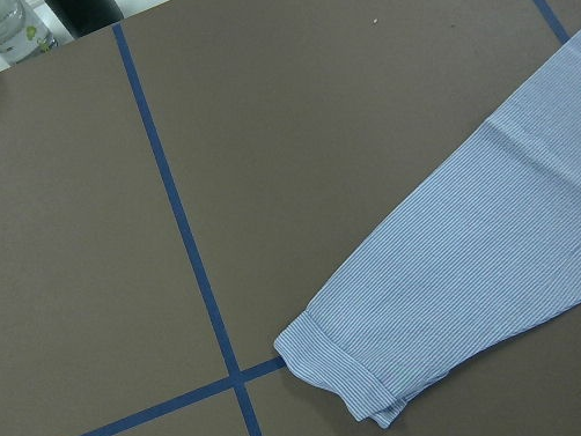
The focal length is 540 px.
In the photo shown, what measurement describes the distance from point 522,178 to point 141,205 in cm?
35.4

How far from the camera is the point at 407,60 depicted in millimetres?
538

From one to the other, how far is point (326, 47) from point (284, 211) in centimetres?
17.7

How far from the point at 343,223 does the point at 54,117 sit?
322 mm

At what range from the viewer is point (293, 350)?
456 mm

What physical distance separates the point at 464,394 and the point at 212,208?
0.276m

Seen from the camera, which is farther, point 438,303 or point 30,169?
point 30,169

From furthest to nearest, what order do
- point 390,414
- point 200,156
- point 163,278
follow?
point 200,156
point 163,278
point 390,414

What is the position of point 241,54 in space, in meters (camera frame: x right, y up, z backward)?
(-0.051, 0.167, -0.561)

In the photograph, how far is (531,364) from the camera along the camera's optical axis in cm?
44.1

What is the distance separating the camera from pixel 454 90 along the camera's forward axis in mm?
523

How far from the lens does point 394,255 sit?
0.480 meters

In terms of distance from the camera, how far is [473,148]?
504 mm

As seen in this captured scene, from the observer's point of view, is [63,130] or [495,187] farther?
[63,130]

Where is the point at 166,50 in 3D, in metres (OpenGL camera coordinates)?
(-0.131, 0.176, -0.572)

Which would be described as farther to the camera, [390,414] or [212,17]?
[212,17]

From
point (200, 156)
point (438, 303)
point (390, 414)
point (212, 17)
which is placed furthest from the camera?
point (212, 17)

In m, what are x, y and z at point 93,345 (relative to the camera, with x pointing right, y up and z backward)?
(-0.181, -0.116, -0.483)

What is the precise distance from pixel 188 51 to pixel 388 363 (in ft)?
1.218

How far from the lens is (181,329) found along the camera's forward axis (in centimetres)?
48.0

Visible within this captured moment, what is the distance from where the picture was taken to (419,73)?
53.2 centimetres

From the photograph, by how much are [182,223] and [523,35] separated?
1.230 ft

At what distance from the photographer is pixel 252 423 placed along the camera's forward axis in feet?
1.472
